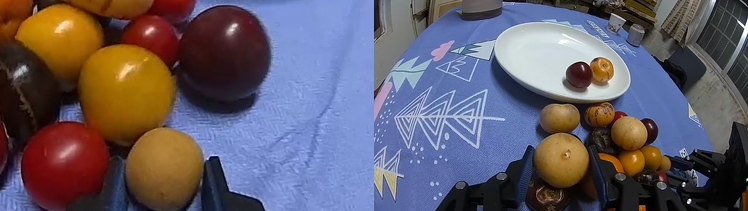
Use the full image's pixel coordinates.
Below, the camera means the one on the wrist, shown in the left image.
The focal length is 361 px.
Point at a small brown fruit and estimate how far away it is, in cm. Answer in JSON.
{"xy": [163, 170], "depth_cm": 10.7}
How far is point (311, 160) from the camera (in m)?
0.137
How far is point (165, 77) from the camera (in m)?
0.129
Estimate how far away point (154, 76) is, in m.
0.126
